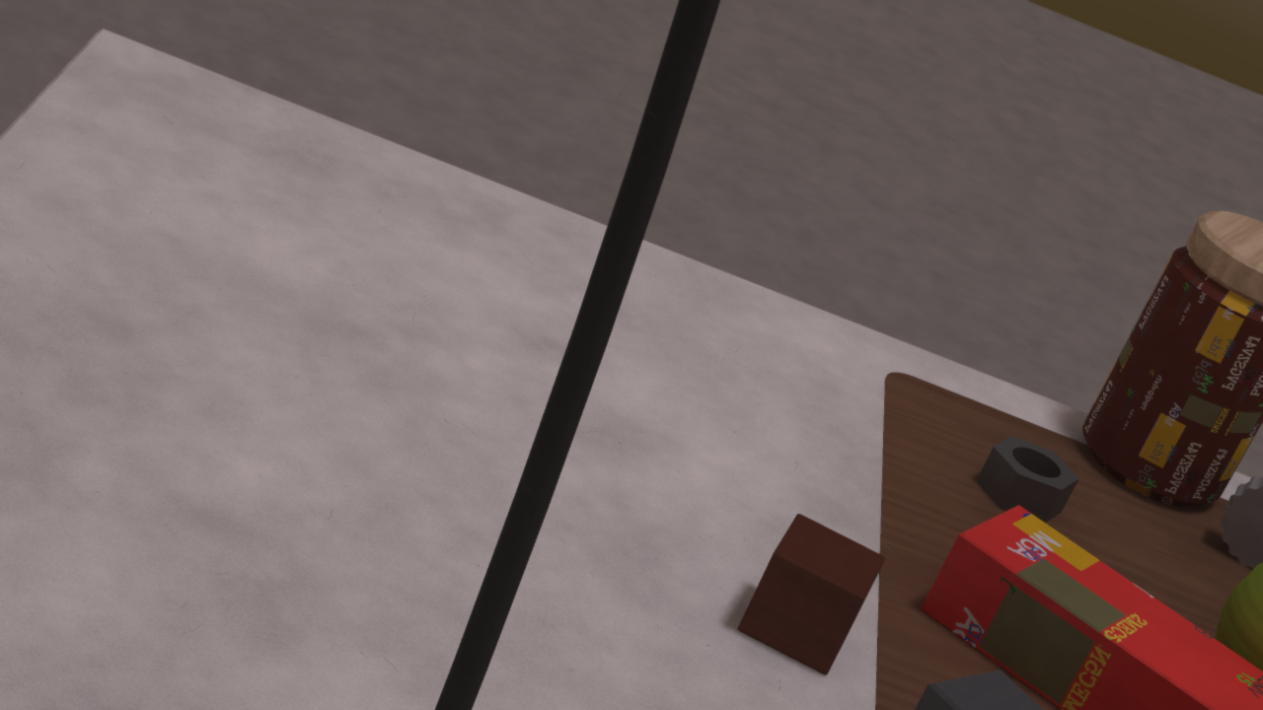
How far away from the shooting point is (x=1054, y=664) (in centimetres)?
86.7

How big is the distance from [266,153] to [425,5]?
302.9 centimetres

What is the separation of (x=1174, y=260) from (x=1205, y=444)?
7.6cm

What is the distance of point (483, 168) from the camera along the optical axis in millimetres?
3535

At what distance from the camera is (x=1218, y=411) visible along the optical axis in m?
1.023

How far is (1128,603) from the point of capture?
0.880m

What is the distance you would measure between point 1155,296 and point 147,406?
43.2cm

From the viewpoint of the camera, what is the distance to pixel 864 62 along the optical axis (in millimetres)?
4592

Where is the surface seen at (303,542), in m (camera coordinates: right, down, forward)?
(-0.102, 0.059, 0.787)

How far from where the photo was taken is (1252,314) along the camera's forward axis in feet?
3.298

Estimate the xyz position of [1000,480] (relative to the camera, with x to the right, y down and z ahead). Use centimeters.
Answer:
(14.4, 4.9, 98.9)

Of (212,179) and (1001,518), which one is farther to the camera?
(212,179)

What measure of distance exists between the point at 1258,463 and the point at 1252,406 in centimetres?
270.0

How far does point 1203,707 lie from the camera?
83.8cm

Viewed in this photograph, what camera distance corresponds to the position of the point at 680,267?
107.8 cm

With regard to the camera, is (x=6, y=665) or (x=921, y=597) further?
(x=921, y=597)

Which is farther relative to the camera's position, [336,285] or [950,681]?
[336,285]
